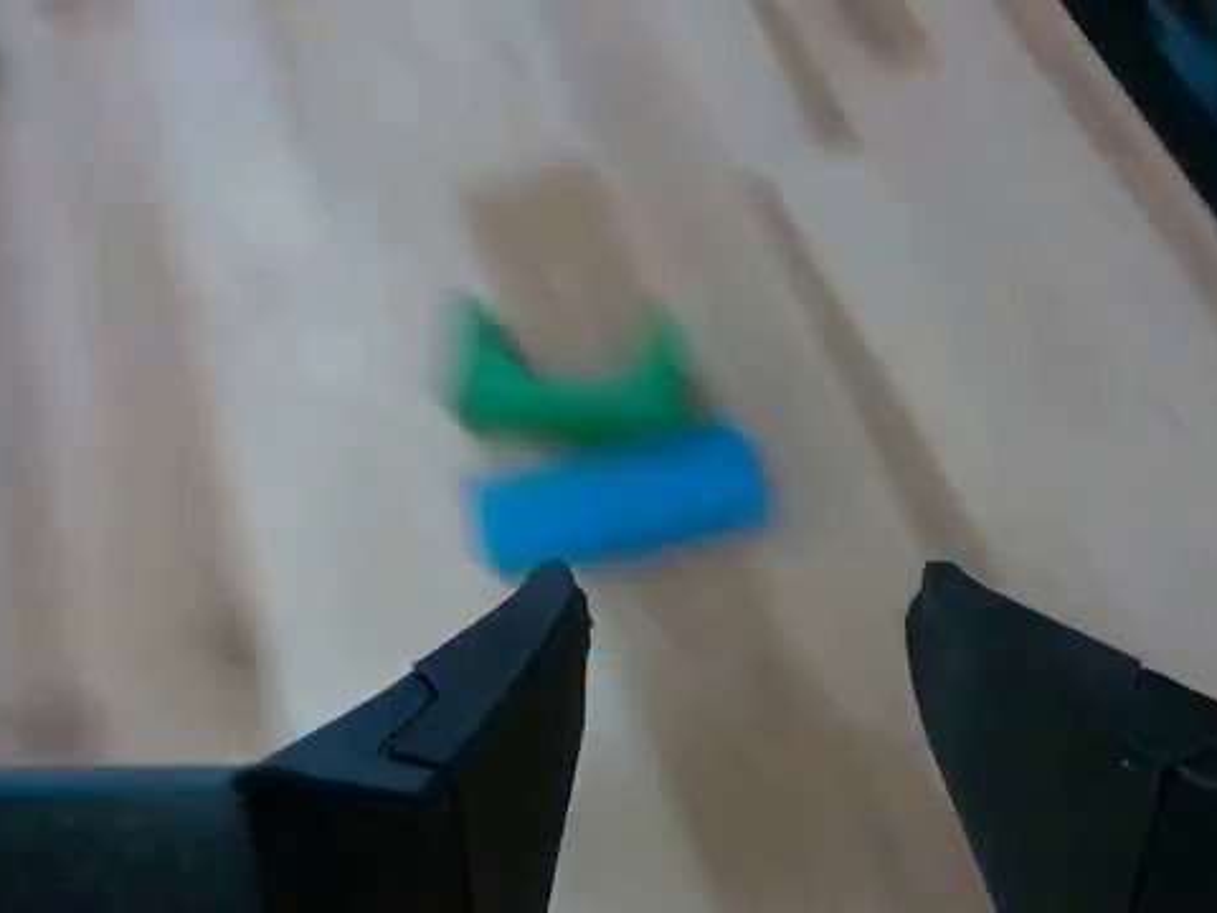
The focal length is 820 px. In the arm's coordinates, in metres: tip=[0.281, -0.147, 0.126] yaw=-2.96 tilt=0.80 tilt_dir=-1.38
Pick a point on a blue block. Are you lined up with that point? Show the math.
Blue block: pixel (657, 493)
Where the gripper would land, going straight down: (713, 732)
Gap right in the image ≈ -0.014 m
Gap up in the image ≈ 0.057 m
Image right, in the arm's axes = (cos(yaw), sin(yaw)) = (cos(-2.96), sin(-2.96)) = (-0.984, -0.181)
Image up, in the arm's axes = (-sin(yaw), cos(yaw)) = (0.181, -0.984)
Move = gap right × image right + gap up × image up = -0.014 × (-0.984, -0.181) + 0.057 × (0.181, -0.984) = (0.024, -0.054) m
Goal = tip + move = (0.281, -0.147) + (0.024, -0.054) = (0.305, -0.201) m
Distance to move = √(0.024² + (-0.054)²) = 0.059 m
Lined up (within 0.02 m)? 0.059 ≥ 0.02, so no
